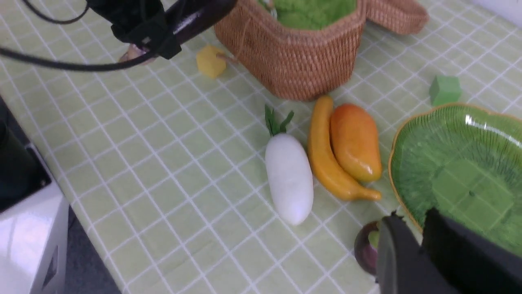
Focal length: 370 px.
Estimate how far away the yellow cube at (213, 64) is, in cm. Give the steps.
True size ≈ 5.1 cm
Edges: (201, 50), (221, 73)
Size in pixels = √((221 - 201)² + (73 - 50)²) = 30 px
Distance from the camera = focal length × true size / size in pixels = 370 × 5.1 / 30 = 62.9 cm
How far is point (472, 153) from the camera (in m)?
0.559
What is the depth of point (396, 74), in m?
0.661
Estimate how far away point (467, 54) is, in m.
0.693
